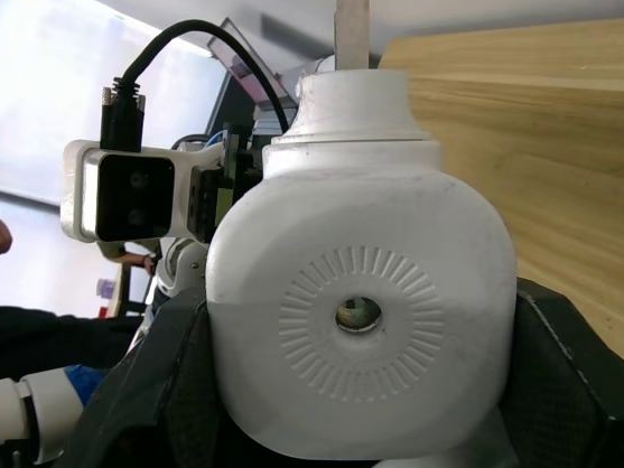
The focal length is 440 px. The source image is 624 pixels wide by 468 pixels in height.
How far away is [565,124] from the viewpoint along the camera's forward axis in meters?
0.340

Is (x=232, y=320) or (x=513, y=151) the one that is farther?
(x=513, y=151)

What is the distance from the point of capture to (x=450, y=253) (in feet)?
0.244

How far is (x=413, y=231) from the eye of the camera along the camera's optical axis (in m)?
0.074

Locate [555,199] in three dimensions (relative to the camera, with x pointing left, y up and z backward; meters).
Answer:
(-0.185, 0.026, -0.330)

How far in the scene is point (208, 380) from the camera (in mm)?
79

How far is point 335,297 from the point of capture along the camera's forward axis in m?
0.076

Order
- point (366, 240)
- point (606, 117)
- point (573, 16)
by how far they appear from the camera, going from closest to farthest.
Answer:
point (366, 240)
point (606, 117)
point (573, 16)

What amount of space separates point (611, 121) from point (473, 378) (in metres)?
0.312

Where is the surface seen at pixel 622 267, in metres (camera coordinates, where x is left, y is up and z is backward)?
(-0.199, -0.021, -0.276)

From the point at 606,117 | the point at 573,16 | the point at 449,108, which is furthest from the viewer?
the point at 449,108

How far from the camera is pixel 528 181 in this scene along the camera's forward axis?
35.6 cm

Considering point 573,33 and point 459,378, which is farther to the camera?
point 573,33

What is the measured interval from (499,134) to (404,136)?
0.360 meters

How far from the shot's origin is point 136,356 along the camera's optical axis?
68 millimetres

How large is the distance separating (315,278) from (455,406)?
0.035 m

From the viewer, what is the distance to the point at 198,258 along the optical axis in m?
0.309

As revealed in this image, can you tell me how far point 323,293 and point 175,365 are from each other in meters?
0.027

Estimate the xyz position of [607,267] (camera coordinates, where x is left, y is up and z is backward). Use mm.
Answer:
(-195, -22, -284)

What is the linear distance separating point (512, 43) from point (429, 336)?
429 millimetres

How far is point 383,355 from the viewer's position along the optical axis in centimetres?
7.8

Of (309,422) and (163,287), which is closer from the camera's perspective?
(309,422)

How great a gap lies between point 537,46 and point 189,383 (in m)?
0.431
